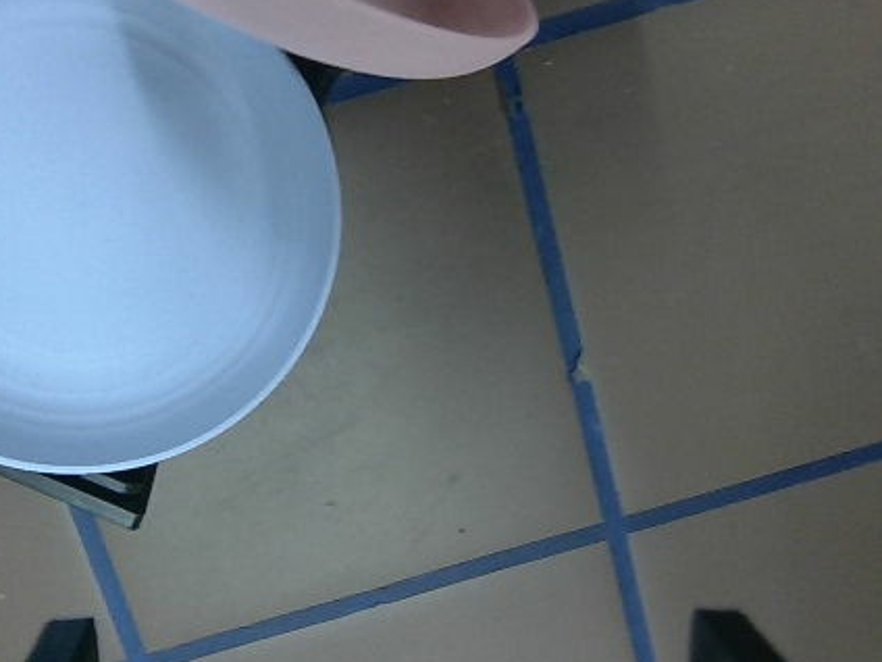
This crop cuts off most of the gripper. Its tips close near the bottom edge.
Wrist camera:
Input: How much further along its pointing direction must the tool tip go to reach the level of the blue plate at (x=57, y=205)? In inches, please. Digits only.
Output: 9.6
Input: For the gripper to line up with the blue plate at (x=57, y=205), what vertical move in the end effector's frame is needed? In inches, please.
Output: up 2.7
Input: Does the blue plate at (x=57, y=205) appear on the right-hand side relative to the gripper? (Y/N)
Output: N
